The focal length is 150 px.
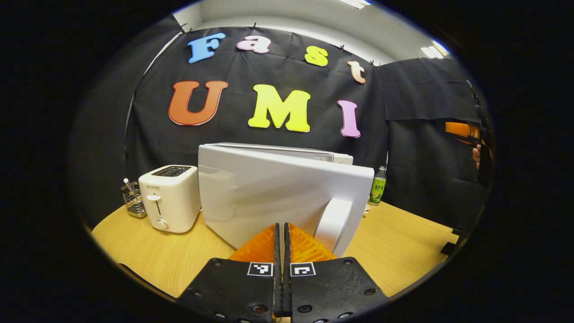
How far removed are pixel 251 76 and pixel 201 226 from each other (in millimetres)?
805

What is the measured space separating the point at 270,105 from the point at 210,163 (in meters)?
0.584

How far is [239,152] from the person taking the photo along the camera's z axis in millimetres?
192

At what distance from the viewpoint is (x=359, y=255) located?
0.233m

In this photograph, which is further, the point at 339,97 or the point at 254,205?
the point at 339,97

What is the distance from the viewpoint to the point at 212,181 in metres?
0.232

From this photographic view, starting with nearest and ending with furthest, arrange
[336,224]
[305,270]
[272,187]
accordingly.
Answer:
[305,270] → [336,224] → [272,187]

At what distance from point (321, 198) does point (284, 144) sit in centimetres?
63.0

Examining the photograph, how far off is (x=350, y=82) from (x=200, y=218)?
4.120ft

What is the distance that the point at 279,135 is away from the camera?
735 mm

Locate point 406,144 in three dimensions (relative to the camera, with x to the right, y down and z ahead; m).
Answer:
(0.954, -0.174, 0.819)

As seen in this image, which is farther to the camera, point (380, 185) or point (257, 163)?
point (380, 185)

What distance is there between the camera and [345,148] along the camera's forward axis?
2.814 ft

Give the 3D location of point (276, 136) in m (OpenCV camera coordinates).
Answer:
(-0.047, -0.160, 0.730)

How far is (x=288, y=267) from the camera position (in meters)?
0.067

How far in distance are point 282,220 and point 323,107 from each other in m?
0.830

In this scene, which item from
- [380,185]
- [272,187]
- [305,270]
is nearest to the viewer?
[305,270]

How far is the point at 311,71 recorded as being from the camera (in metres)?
0.745

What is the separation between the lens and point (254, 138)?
69.6 cm

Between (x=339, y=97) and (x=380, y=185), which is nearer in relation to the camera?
(x=380, y=185)

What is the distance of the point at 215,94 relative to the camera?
0.586 meters

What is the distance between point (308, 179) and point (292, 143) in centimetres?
63.3

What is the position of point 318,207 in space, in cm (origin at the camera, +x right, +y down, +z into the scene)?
(3.5, 5.2, 14.2)
